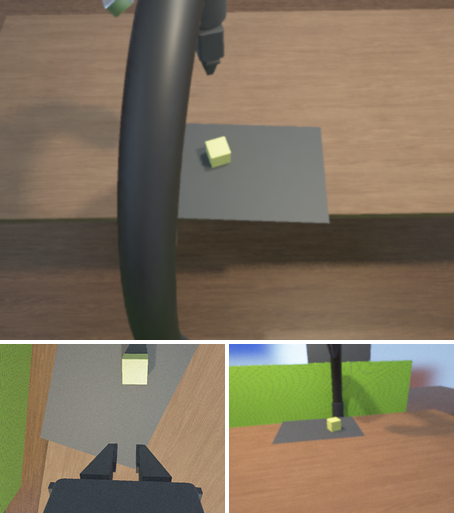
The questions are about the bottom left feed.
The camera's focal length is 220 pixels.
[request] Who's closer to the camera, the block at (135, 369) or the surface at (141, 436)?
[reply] Pretty sure it's the block at (135, 369).
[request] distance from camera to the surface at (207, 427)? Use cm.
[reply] 54.0 centimetres from the camera.
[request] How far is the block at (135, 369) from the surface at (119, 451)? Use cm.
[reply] I'd say 25.0 centimetres.
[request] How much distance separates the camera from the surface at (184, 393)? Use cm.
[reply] The surface at (184, 393) sits about 50.4 centimetres away.
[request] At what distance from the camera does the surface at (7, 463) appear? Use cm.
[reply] Looks like 132.4 centimetres.
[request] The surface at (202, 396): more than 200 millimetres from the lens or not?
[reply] yes
